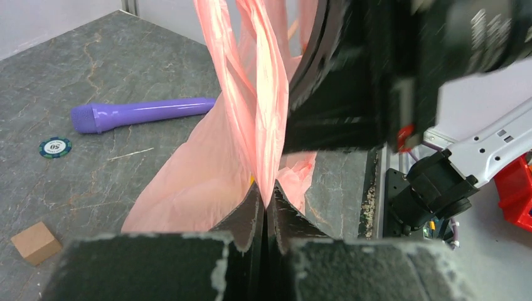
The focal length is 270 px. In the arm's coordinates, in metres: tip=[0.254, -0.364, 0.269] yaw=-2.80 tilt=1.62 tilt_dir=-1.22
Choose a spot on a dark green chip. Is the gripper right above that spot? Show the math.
Dark green chip: at (56, 147)
Spot straight below the gripper: (266, 184)
Error right in the image ≈ -0.274 m
Error up in the image ≈ 0.193 m
Image right, in the arm's axes = (cos(yaw), sin(yaw)) = (cos(-2.80), sin(-2.80)) = (-0.942, -0.335)
Image up, in the arm's axes = (-sin(yaw), cos(yaw)) = (0.335, -0.942)
Move = error right × image right + error up × image up = -0.274 × (-0.942, -0.335) + 0.193 × (0.335, -0.942) = (0.323, -0.090) m
Target = tip + move = (0.254, -0.364) + (0.323, -0.090) = (0.577, -0.454) m
Length of the move = √(0.323² + (-0.090)²) = 0.335 m
Lined up (within 0.02 m)? 0.335 ≥ 0.02, so no
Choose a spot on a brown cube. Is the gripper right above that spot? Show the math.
Brown cube: at (36, 242)
Spot straight below the gripper: (266, 184)
Error right in the image ≈ -0.215 m
Error up in the image ≈ 0.043 m, after correcting for the viewing angle (in raw pixels, the point is below the landing spot)
Image right, in the arm's axes = (cos(yaw), sin(yaw)) = (cos(-2.80), sin(-2.80)) = (-0.942, -0.335)
Image up, in the arm's axes = (-sin(yaw), cos(yaw)) = (0.335, -0.942)
Move = error right × image right + error up × image up = -0.215 × (-0.942, -0.335) + 0.043 × (0.335, -0.942) = (0.217, 0.032) m
Target = tip + move = (0.254, -0.364) + (0.217, 0.032) = (0.471, -0.332) m
Length of the move = √(0.217² + 0.032²) = 0.219 m
Lined up (within 0.02 m)? 0.219 ≥ 0.02, so no
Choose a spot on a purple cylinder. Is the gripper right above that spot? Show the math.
Purple cylinder: at (144, 115)
Spot straight below the gripper: (266, 184)
Error right in the image ≈ -0.167 m
Error up in the image ≈ 0.270 m
Image right, in the arm's axes = (cos(yaw), sin(yaw)) = (cos(-2.80), sin(-2.80)) = (-0.942, -0.335)
Image up, in the arm's axes = (-sin(yaw), cos(yaw)) = (0.335, -0.942)
Move = error right × image right + error up × image up = -0.167 × (-0.942, -0.335) + 0.270 × (0.335, -0.942) = (0.248, -0.198) m
Target = tip + move = (0.254, -0.364) + (0.248, -0.198) = (0.502, -0.562) m
Length of the move = √(0.248² + (-0.198)²) = 0.317 m
Lined up (within 0.02 m)? 0.317 ≥ 0.02, so no
